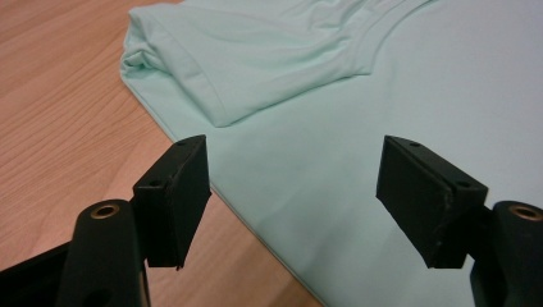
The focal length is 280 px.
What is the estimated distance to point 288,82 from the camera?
0.179 meters

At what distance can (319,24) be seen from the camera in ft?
0.673

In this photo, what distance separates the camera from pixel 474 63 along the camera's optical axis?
0.610 feet

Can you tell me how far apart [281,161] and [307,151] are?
0.054 feet

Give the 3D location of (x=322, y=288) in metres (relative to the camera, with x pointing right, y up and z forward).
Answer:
(0.022, -0.060, 0.123)

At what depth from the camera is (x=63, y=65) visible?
195mm

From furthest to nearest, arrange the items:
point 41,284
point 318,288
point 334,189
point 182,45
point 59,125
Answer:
point 182,45 → point 59,125 → point 334,189 → point 318,288 → point 41,284

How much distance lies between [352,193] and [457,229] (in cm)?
7.4

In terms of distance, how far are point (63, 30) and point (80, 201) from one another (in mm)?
152

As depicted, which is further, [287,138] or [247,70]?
[247,70]

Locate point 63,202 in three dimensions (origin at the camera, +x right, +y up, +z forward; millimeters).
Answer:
(-109, -26, 145)

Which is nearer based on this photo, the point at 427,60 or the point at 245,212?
the point at 245,212

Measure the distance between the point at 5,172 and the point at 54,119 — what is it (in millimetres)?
38

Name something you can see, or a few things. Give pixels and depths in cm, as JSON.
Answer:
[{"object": "shirt", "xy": [333, 96], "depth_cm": 17.4}]

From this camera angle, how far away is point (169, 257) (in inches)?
2.84

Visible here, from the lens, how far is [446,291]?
121mm

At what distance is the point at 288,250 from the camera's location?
131mm

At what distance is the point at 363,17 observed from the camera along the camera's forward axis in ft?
0.690
